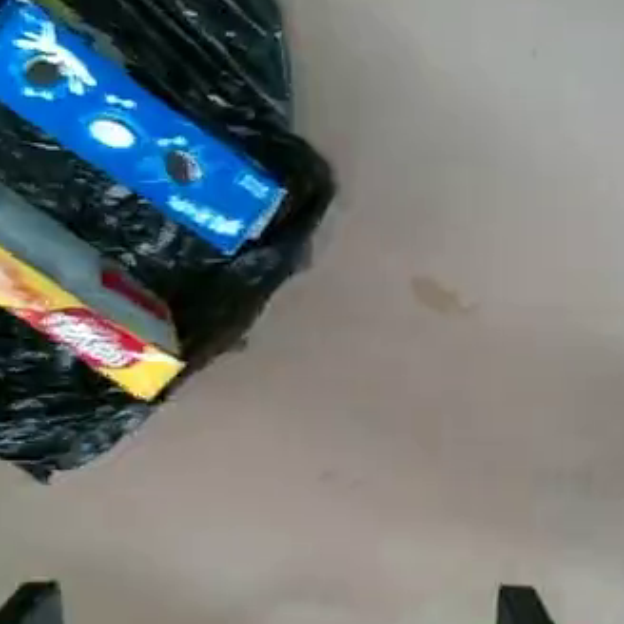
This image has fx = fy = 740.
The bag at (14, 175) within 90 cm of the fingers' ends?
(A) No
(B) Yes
B

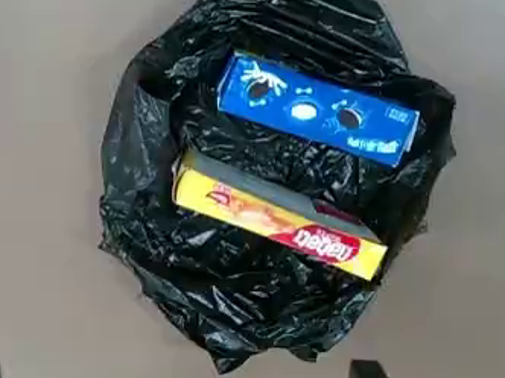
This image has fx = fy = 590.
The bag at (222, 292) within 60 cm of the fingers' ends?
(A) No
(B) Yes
B

